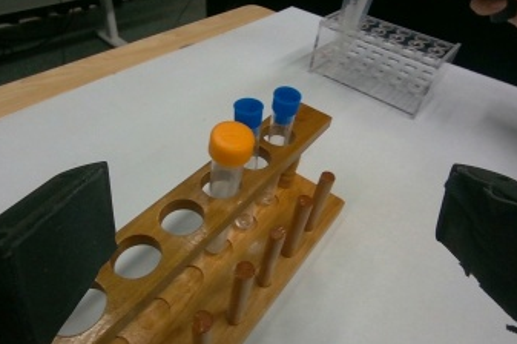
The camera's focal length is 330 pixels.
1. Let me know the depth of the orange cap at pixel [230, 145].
15.2 cm
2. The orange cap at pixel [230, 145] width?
2.1 cm
